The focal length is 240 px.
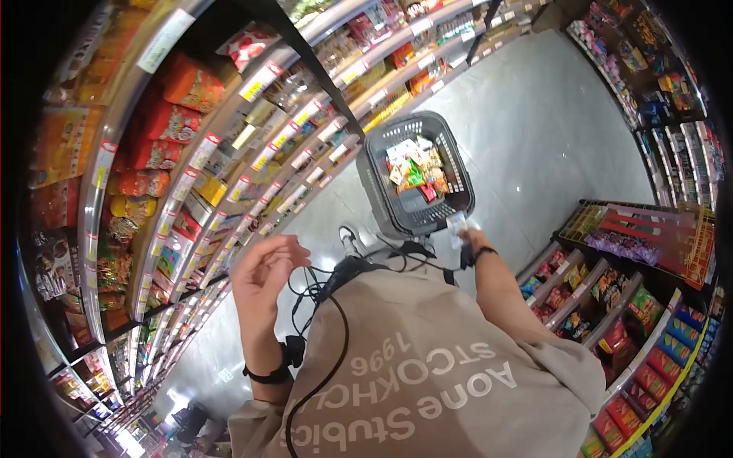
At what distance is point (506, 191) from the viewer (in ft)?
4.618

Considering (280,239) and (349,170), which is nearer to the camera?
(280,239)

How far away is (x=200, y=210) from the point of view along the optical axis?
0.637 m

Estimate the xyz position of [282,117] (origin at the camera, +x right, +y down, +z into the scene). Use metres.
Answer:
(-0.269, -0.334, 0.582)

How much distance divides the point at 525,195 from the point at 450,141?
32.91 inches

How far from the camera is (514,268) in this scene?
1400 mm

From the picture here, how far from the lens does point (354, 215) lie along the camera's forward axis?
1465 millimetres

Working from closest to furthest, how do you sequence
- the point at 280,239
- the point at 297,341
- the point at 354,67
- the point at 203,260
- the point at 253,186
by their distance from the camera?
1. the point at 280,239
2. the point at 297,341
3. the point at 354,67
4. the point at 253,186
5. the point at 203,260

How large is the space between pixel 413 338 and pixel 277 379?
9.31 inches

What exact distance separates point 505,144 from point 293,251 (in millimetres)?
1588

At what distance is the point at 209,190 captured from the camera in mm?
614

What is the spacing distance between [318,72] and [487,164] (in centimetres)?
128.3

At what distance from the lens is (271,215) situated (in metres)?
1.184

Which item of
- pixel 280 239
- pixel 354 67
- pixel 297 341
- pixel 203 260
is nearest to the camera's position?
pixel 280 239

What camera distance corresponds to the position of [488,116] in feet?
4.355

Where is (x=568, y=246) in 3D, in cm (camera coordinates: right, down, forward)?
(127.8, 8.5, 116.6)

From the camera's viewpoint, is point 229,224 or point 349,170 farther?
point 349,170

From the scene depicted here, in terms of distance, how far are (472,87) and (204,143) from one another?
61.75 inches

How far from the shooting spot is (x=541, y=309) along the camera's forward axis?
3.424 ft

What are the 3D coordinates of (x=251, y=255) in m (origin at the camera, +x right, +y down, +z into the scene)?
(-0.134, 0.023, 0.228)

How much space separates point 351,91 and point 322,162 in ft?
1.321

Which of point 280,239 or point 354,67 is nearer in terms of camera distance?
point 280,239

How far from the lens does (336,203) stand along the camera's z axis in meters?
1.442
